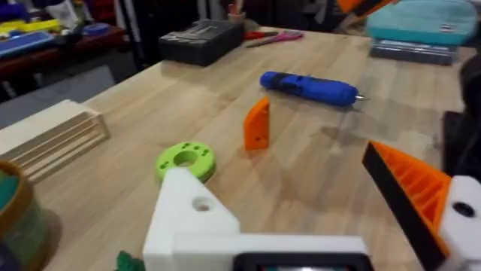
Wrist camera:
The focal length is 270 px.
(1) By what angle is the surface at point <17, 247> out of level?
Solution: 85 degrees
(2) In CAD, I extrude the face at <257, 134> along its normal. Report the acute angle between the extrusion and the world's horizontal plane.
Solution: 1 degree
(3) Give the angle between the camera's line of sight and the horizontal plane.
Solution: 37 degrees
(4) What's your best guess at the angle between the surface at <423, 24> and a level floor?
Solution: 48 degrees
